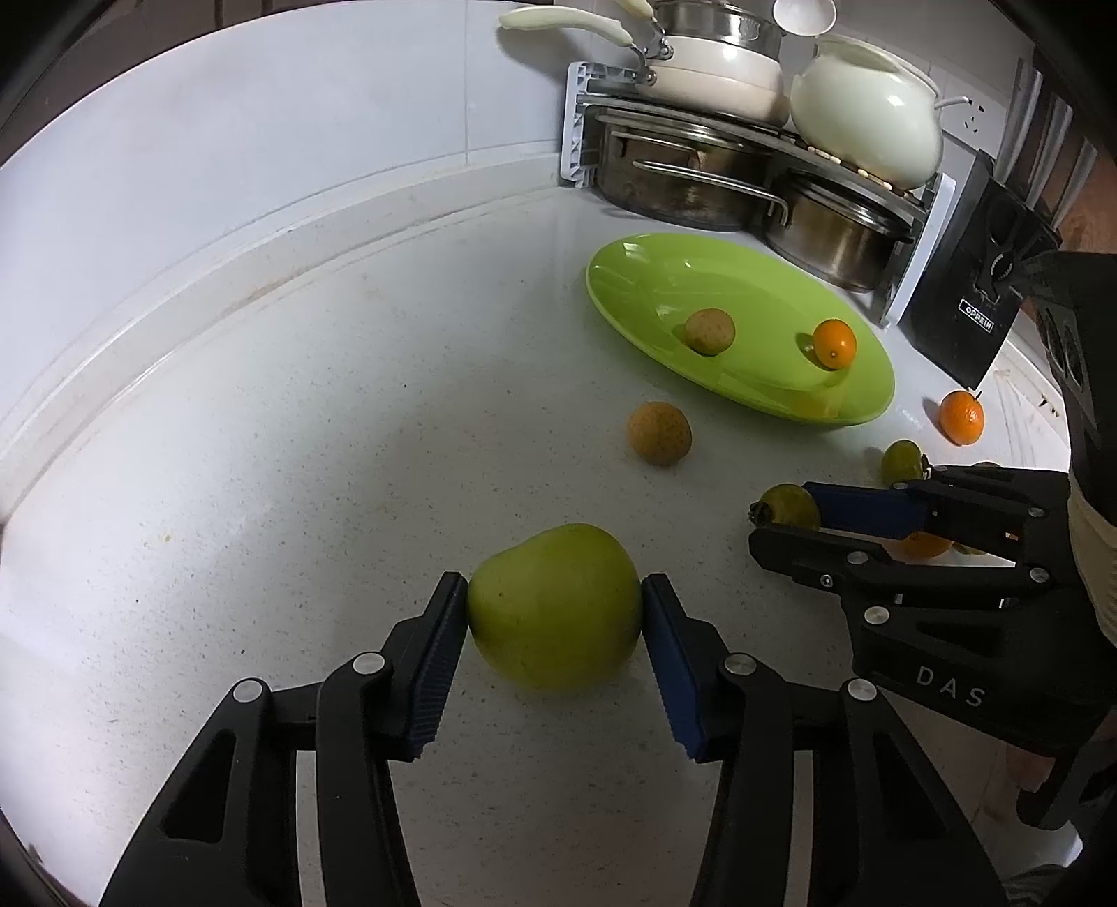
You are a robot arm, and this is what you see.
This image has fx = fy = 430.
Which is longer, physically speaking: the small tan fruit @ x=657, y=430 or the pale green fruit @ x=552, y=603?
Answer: The pale green fruit
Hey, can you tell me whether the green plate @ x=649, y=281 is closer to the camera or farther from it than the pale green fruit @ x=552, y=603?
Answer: Farther
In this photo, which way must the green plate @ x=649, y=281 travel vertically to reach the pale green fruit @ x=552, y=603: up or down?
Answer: Down
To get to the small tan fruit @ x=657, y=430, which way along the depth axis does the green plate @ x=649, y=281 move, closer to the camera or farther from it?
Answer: Closer
